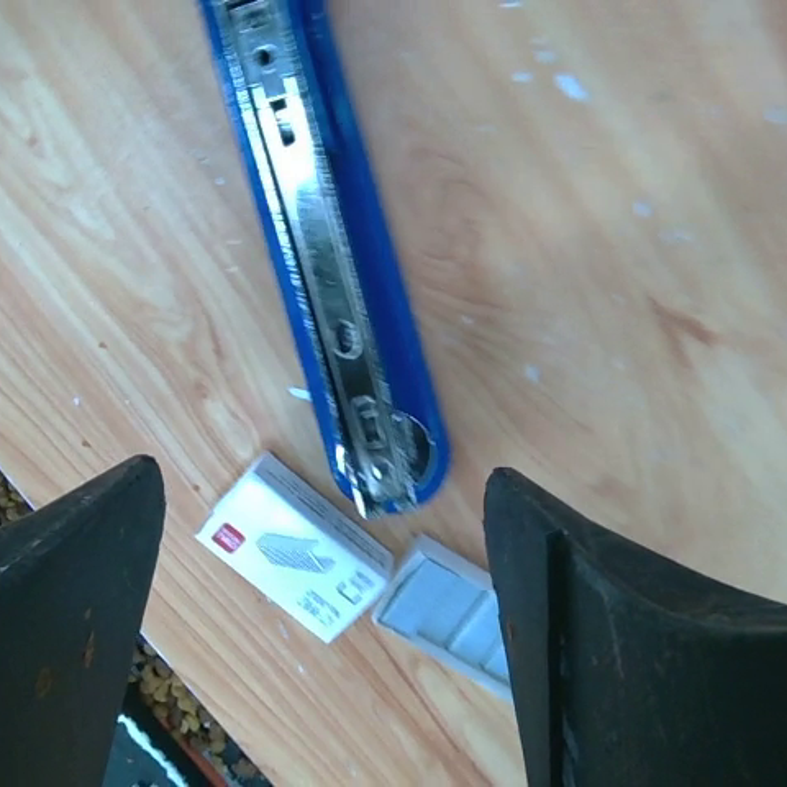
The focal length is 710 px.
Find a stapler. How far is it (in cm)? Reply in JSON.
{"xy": [325, 279], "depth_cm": 18.1}
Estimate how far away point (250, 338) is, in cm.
21.3
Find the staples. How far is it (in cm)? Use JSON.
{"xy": [448, 610], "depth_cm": 22.1}
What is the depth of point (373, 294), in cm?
19.6
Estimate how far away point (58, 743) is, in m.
0.096
